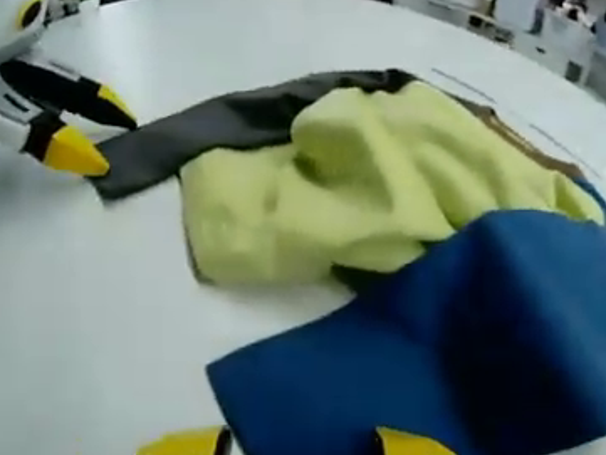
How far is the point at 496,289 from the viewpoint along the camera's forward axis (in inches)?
4.81

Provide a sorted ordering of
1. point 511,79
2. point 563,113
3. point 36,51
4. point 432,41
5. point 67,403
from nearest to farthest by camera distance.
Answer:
point 67,403 < point 36,51 < point 563,113 < point 511,79 < point 432,41

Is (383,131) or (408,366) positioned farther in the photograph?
(383,131)

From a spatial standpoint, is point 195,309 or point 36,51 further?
point 36,51

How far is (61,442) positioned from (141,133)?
22.2 cm

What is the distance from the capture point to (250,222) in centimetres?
16.3

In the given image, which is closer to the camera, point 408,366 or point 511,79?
point 408,366

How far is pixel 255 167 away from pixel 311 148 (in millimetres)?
44

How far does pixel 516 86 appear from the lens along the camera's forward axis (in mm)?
491

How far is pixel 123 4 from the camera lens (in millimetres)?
1117

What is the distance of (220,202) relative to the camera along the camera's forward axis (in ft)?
0.588

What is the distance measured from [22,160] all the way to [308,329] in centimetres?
29.1

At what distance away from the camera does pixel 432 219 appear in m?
0.146

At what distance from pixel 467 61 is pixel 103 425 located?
2.286ft

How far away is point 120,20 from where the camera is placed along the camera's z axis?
75.8 centimetres

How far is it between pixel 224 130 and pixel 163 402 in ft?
0.651

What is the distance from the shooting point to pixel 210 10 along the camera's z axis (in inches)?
29.43

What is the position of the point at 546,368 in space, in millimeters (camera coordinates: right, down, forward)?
(84, 45, 94)

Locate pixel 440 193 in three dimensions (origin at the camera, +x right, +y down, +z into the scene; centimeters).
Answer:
(6.5, -1.7, 15.9)

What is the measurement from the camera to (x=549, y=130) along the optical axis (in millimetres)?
370

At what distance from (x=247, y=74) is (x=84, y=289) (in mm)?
303

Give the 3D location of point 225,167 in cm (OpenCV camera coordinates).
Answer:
(-4.8, -3.8, 21.8)

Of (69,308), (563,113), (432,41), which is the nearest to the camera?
(69,308)
